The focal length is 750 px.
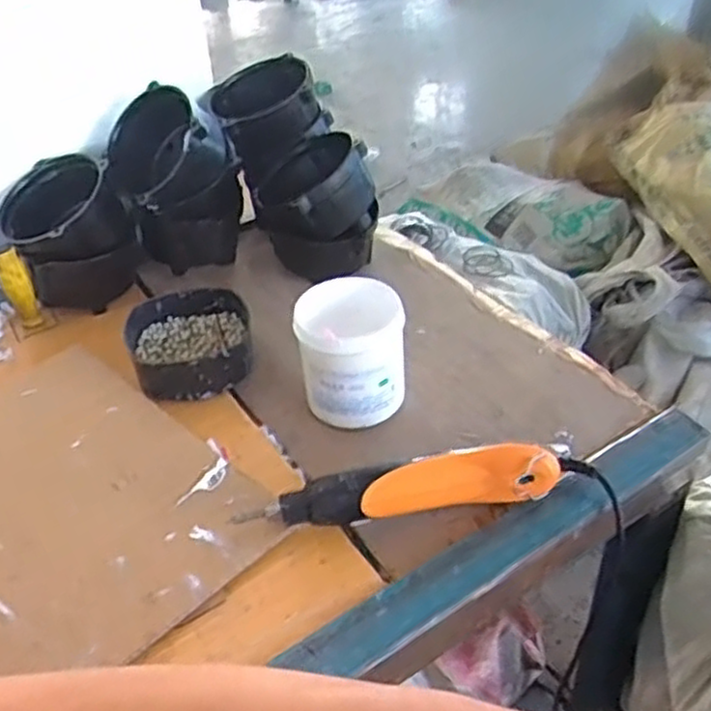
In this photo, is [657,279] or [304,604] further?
[657,279]

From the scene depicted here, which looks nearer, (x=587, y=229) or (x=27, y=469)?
(x=27, y=469)

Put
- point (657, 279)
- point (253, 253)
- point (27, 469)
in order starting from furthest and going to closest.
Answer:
point (657, 279)
point (253, 253)
point (27, 469)

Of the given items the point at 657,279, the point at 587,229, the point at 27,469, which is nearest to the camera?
the point at 27,469

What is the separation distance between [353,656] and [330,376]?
0.779ft

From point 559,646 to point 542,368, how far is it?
855mm

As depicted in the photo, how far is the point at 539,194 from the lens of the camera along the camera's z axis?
7.339ft

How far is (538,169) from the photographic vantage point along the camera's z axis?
2646mm

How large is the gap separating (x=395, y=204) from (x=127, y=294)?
2118 millimetres

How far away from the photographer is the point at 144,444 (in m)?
0.67

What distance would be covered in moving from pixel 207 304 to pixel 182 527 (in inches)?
10.83

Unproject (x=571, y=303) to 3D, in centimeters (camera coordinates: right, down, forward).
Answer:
(49.0, -11.7, 170.2)

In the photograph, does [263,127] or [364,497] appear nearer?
[364,497]

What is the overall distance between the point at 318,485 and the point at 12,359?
16.26 inches

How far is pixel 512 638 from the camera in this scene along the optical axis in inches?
44.48

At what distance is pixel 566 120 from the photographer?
2.40 metres

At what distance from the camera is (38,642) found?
0.52m

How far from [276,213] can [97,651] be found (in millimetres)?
502

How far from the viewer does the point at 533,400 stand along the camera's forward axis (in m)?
0.71

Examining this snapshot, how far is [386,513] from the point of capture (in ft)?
1.91

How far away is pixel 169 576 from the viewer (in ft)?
1.82

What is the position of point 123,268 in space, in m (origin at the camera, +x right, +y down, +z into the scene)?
(-0.273, -0.103, 0.880)

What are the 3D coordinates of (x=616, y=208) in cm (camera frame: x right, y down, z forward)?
(73.2, -41.3, 210.1)
